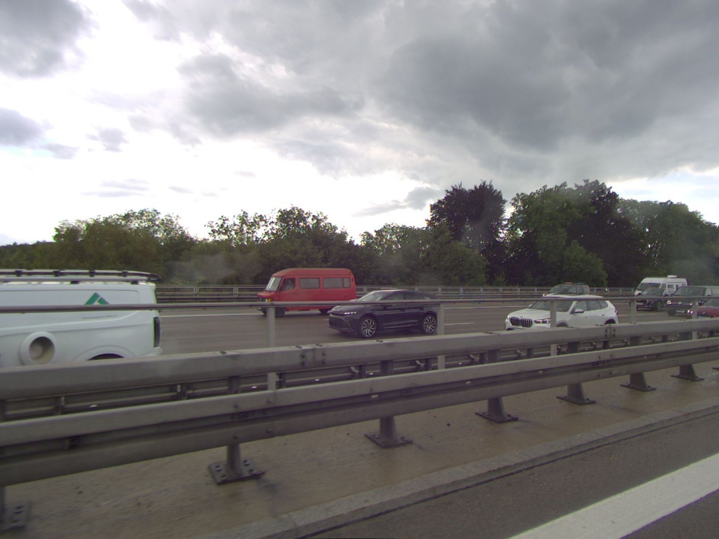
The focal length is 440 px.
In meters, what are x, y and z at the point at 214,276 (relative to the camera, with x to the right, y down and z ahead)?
(-13.88, 0.65, 42.15)

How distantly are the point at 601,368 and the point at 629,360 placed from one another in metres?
0.59

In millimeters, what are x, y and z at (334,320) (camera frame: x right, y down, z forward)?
(-896, 1743, 15837)

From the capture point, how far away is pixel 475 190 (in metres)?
75.3

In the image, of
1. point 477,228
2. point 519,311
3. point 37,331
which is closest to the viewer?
point 37,331

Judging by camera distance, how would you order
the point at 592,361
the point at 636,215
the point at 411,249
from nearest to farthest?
the point at 592,361, the point at 411,249, the point at 636,215

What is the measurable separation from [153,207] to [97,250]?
2994 cm

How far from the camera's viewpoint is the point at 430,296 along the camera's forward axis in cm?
589

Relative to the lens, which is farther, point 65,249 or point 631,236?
point 631,236

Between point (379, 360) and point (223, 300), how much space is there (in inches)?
72.0

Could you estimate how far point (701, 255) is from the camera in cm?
7630

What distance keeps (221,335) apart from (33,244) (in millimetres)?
48971

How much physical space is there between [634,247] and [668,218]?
1599cm

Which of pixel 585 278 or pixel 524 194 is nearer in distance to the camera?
pixel 585 278

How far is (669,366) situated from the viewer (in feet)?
22.9

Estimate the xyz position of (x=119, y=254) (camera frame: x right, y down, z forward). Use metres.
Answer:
(-24.09, -1.40, 44.12)

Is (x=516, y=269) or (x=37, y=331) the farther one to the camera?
(x=516, y=269)

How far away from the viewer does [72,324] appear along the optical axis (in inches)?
283

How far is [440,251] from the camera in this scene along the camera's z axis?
62832 millimetres

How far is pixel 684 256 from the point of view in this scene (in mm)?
71642

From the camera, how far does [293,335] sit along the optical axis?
14.9m

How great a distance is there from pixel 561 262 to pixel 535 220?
21.4 ft

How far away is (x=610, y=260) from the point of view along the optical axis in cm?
6439
